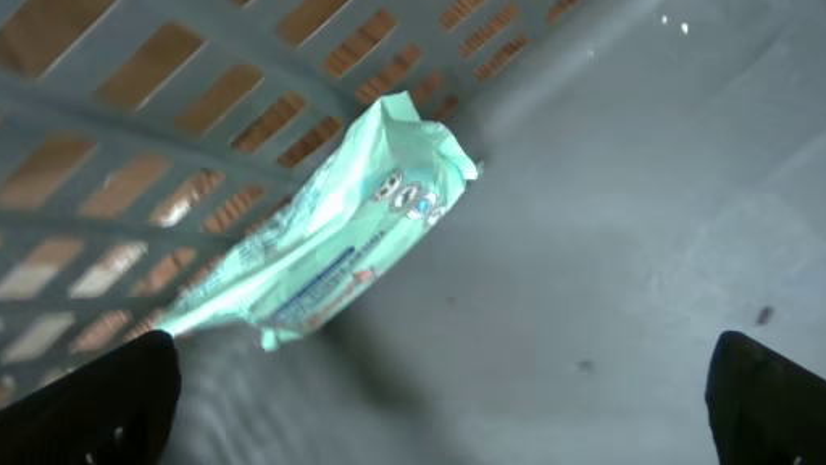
So how long's the pale green packet (cm)?

10.9 cm

Distance from the grey basket at (723,175) to the pale green packet at (328,247) (cm)?

16.0 cm

Depth to the pale green packet, please. I need it in cm.

19.4 cm

